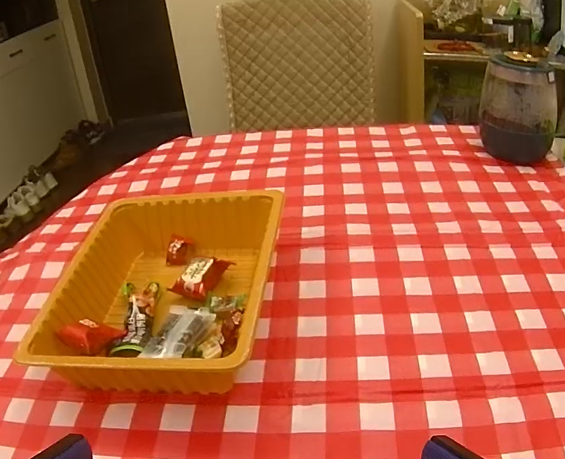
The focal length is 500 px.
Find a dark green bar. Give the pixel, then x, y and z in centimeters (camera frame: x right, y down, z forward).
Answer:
[138,324], at (-14.3, 9.2, 48.4)

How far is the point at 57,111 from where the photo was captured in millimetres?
3024

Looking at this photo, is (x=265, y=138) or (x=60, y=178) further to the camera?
(x=60, y=178)

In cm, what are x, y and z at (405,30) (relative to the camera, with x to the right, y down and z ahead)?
(35.8, -59.2, 138.1)

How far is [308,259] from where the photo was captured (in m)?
0.580

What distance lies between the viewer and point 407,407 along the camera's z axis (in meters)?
0.392

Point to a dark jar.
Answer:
[520,110]

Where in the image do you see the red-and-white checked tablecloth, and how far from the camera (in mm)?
(395, 324), 479 mm

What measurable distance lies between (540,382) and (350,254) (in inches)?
10.28

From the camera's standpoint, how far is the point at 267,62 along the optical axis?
1424 millimetres

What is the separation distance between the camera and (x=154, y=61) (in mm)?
3296

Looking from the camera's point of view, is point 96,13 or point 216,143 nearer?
point 216,143

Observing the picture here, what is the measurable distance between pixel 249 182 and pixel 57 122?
2.723 m

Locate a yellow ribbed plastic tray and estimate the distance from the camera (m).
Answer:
(130, 375), 0.404 m

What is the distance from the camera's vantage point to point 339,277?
54.8 centimetres

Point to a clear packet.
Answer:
(181, 332)

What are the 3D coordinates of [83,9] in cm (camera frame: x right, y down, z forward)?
(-133.2, -157.4, 309.9)

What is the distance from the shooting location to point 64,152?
2958mm

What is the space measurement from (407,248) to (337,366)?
7.81 inches

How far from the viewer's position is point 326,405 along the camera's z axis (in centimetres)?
40.3

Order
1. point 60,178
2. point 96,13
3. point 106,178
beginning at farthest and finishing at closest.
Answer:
point 96,13
point 60,178
point 106,178

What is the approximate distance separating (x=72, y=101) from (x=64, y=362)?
3242 mm
